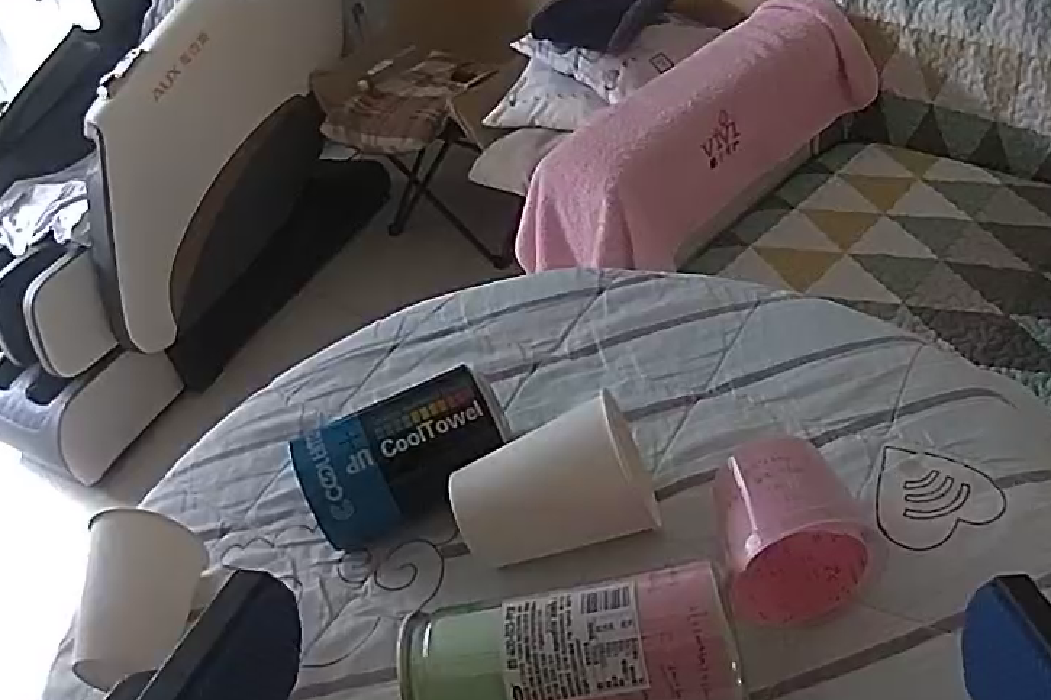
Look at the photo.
Query: To put a marker next to the pink cup located at (793, 534) on the side farthest from the green-and-pink canister located at (577, 663), should it go on the left or right of the pink cup located at (793, 534) in the photo?
Result: Right.
Query: Which direction, left or right, would the pink cup located at (793, 534) need to go to end up on the other side of the green-and-pink canister located at (577, 663) as seen by the camera?
Result: Left.
Query: If you listed the objects in the order a Hebrew reader scans a line, which comes first, the blue CoolTowel canister located at (400, 455) or the white paper cup located at (558, 499)?
Result: The white paper cup.
Query: Cropping in from just one edge, from which edge, top or bottom, would the blue CoolTowel canister located at (400, 455) survive longer than the green-and-pink canister located at (577, 663)?
Result: Bottom.
Query: To place a cup beside the blue CoolTowel canister located at (400, 455) on the side away from the white paper cup located at (558, 499), should it go left or right of the blue CoolTowel canister located at (400, 455) in the image?
Result: Left.
